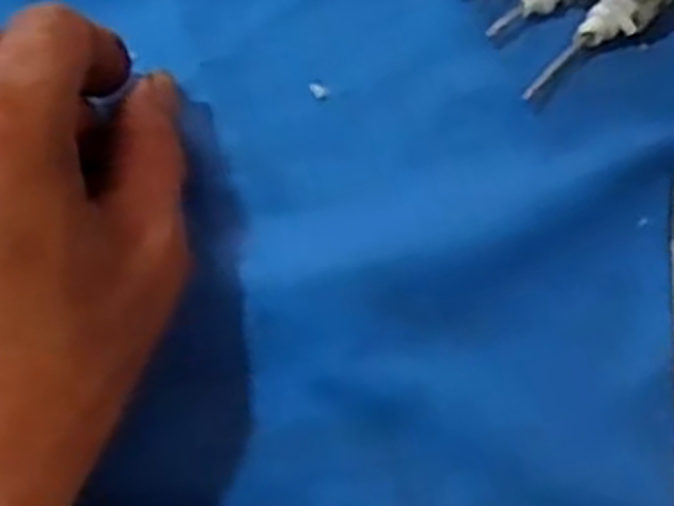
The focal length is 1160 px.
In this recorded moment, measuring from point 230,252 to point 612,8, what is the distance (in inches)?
5.62

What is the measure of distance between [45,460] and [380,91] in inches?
6.10

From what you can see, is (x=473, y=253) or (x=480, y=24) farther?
(x=480, y=24)

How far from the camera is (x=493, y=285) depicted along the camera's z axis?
32.4 cm

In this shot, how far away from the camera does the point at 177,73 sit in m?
0.36

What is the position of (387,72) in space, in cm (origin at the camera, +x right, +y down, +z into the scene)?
(1.6, -5.7, 35.9)

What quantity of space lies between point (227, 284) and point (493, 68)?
0.359ft

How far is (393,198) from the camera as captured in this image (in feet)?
1.11

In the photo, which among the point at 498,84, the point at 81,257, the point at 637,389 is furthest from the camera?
the point at 498,84

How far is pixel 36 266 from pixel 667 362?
165 millimetres

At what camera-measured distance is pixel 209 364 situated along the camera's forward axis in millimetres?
312

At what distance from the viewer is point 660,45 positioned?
14.17 inches

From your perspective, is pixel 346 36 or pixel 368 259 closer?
pixel 368 259

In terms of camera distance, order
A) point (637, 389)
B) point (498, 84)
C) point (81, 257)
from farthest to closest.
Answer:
point (498, 84) > point (637, 389) > point (81, 257)

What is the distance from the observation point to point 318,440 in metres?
0.31

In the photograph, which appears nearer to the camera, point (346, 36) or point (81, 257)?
point (81, 257)

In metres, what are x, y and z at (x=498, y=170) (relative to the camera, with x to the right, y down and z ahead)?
(0.048, -0.025, 0.342)

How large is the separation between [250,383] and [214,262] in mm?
35

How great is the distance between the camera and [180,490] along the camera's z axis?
11.78 inches

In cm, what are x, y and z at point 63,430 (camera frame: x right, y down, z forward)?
(-6.1, 3.9, 26.5)

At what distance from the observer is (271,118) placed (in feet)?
1.15

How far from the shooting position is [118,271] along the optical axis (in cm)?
28.3

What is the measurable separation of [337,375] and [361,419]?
1.4 cm
